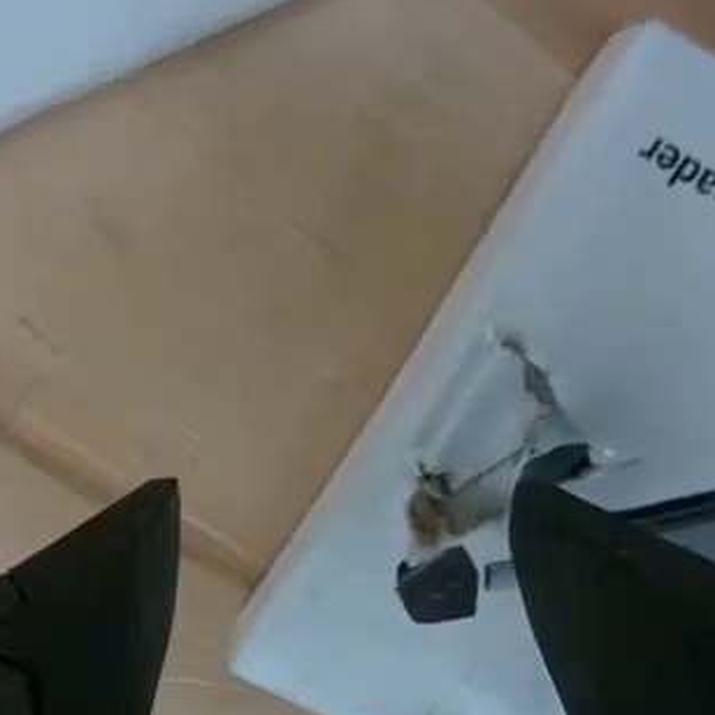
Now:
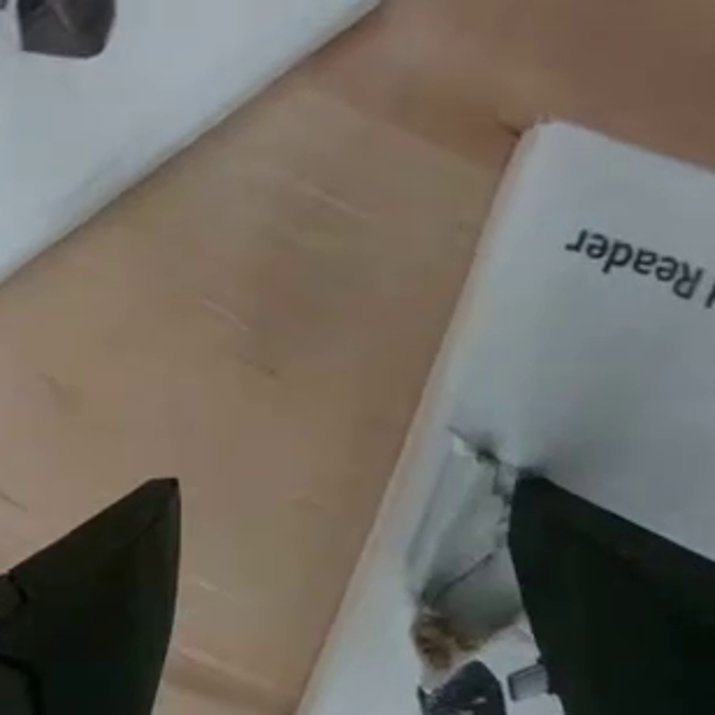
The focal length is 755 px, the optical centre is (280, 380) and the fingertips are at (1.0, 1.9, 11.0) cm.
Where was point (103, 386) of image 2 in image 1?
[149, 227]
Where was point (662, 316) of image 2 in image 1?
[710, 240]
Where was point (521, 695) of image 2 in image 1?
[494, 585]
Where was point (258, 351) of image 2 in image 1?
[311, 217]
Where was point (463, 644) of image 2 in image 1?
[452, 527]
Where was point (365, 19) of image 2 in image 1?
out of view
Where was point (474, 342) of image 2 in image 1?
[527, 234]
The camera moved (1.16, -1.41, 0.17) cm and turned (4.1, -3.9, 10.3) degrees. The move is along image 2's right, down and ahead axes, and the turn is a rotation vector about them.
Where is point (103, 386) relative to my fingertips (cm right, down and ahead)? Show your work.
Match in image 1: (149, 227)
Lens distortion: small
Without the rotation = (149, 227) rotated by (-4.1, 3.9, -10.3) degrees = (182, 304)
Disparity in y = 304 − 386 = -82 px
Pixels from centre = 304 − 380 = -76 px
Depth = (focal length × move down − pixels from centre × move ahead) / disparity = (755 × (-1.41) − (-76) × 0.17) / (-82) = (-1064.55 − (-12.92)) / (-82) = -1051.63 / (-82) = 12.8 cm
Right of the camera = (x − centre x) × depth / focal length = (103 − 280) × 12.8 / 755 = -3.0 cm
Down from the camera = (y − centre y) × depth / focal length = (386 − 380) × 12.8 / 755 = 0.1 cm
From the fingertips = (right, down, depth) − fingertips = (-3.0, 0.1, 12.8) − (1.0, 1.9, 11.0) = (-4.0, -1.8, 1.8) cm
Is that point where the fingertips would close? no
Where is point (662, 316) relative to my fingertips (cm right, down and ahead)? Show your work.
Match in image 1: (710, 240)
Lens distortion: small
Without the rotation = (710, 240) rotated by (-4.1, 3.9, -10.3) degrees = (745, 210)
Disparity in y = 210 − 316 = -106 px
Pixels from centre = 210 − 380 = -170 px
Depth = (focal length × move down − pixels from centre × move ahead) / disparity = (755 × (-1.41) − (-170) × 0.17) / (-106) = (-1064.55 − (-28.9)) / (-106) = -1035.65 / (-106) = 9.8 cm
Right of the camera = (x − centre x) × depth / focal length = (662 − 280) × 9.8 / 755 = 5.0 cm
Down from the camera = (y − centre y) × depth / focal length = (316 − 380) × 9.8 / 755 = -0.8 cm
From the fingertips = (right, down, depth) − fingertips = (5.0, -0.8, 9.8) − (1.0, 1.9, 11.0) = (4.0, -2.7, -1.2) cm
Is that point where the fingertips would close? no
